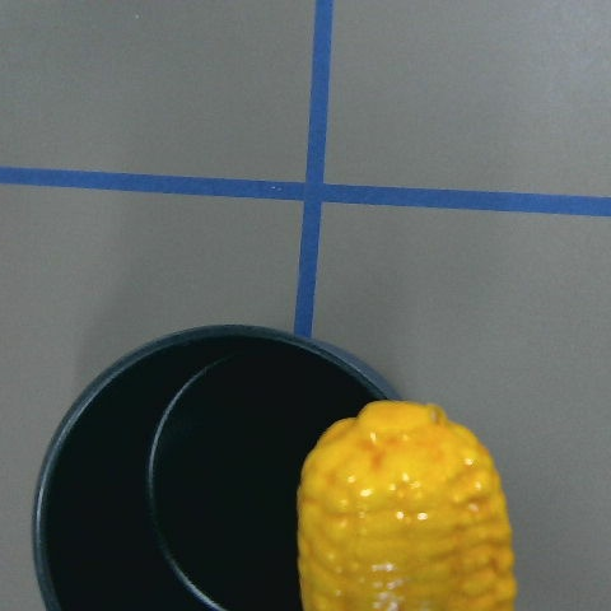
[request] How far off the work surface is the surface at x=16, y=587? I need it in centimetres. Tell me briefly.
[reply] It's 0.0 cm up.
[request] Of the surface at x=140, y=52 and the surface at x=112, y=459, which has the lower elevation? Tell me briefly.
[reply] It's the surface at x=140, y=52.
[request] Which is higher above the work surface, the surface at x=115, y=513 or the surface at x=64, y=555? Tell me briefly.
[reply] The surface at x=64, y=555 is higher.
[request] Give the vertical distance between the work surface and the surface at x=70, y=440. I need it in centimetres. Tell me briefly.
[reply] It's 8.2 cm up.
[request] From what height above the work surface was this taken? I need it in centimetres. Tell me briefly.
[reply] The camera is at 31.8 cm.
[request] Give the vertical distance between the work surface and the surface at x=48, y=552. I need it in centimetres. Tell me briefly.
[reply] It's 8.2 cm up.
